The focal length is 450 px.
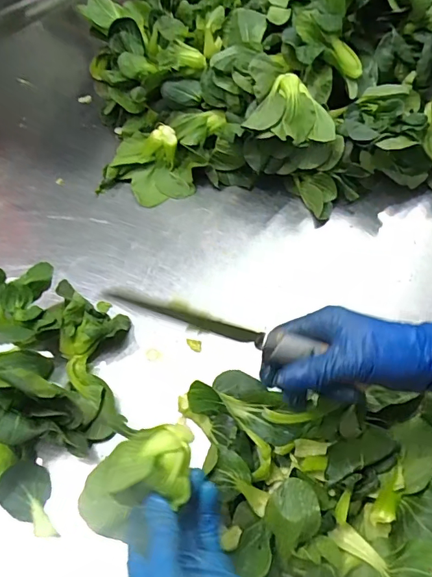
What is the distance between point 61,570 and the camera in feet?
1.196

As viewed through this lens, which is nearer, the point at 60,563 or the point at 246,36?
the point at 60,563

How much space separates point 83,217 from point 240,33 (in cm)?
29.3

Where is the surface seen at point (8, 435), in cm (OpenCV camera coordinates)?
(-17.1, 12.2, 36.9)

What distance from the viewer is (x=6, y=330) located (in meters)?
0.401

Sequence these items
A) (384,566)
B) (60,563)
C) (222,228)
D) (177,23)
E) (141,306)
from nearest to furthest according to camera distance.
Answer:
(384,566), (60,563), (141,306), (222,228), (177,23)

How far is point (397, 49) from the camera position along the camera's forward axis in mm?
557

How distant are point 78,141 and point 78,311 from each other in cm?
31.6

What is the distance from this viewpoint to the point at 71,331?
1.438ft

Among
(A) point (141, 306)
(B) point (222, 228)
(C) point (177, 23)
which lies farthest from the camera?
(C) point (177, 23)

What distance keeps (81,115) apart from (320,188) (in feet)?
1.229

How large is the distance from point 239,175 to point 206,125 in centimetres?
7.6

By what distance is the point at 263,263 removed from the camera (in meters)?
0.533

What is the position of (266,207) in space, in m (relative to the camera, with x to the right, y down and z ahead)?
(0.065, -0.104, 0.575)

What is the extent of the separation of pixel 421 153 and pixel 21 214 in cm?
51.1

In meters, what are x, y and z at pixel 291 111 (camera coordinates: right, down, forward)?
(0.086, -0.202, 0.513)

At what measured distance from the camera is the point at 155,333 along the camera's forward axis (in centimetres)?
47.6

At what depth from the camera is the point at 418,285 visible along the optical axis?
50.3 centimetres

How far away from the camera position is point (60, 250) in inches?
21.28

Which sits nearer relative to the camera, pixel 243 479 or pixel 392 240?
pixel 243 479

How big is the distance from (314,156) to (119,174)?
25.0cm

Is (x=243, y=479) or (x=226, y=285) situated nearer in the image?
(x=243, y=479)

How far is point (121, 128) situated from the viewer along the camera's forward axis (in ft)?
2.087
